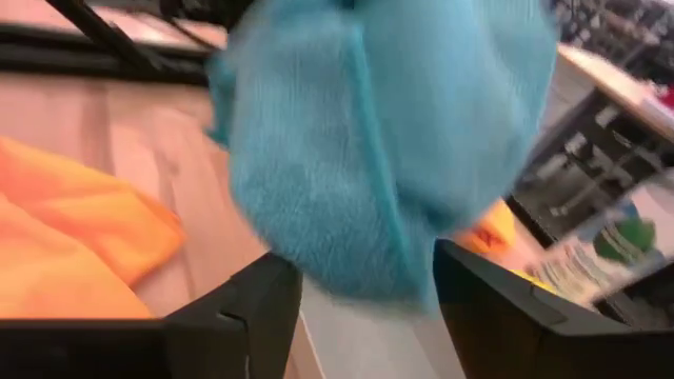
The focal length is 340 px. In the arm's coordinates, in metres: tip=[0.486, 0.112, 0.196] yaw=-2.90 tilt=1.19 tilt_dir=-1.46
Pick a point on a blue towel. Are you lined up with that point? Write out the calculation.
Blue towel: at (377, 94)
Spot straight below the gripper: (373, 249)
Offset right in the picture ≈ -0.014 m
Offset up in the picture ≈ 0.013 m
Picture right, in the arm's axes = (cos(yaw), sin(yaw)) = (cos(-2.90), sin(-2.90)) = (-0.971, -0.239)
Picture up, in the arm's axes = (-sin(yaw), cos(yaw)) = (0.239, -0.971)
Move = offset right × picture right + offset up × picture up = -0.014 × (-0.971, -0.239) + 0.013 × (0.239, -0.971) = (0.017, -0.009) m
Goal = tip + move = (0.486, 0.112) + (0.017, -0.009) = (0.503, 0.103) m
Length of the move = √(0.017² + (-0.009)²) = 0.019 m
Lined up (within 0.02 m)? 0.019 < 0.02, so yes
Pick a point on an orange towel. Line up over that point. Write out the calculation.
Orange towel: at (90, 233)
Spot straight below the gripper: (373, 249)
Offset right in the picture ≈ -0.161 m
Offset up in the picture ≈ 0.103 m
Picture right, in the arm's axes = (cos(yaw), sin(yaw)) = (cos(-2.90), sin(-2.90)) = (-0.971, -0.239)
Picture up, in the arm's axes = (-sin(yaw), cos(yaw)) = (0.239, -0.971)
Move = offset right × picture right + offset up × picture up = -0.161 × (-0.971, -0.239) + 0.103 × (0.239, -0.971) = (0.181, -0.062) m
Goal = tip + move = (0.486, 0.112) + (0.181, -0.062) = (0.667, 0.050) m
Length of the move = √(0.181² + (-0.062)²) = 0.191 m
Lined up to begin with (within 0.02 m)? 0.191 ≥ 0.02, so no
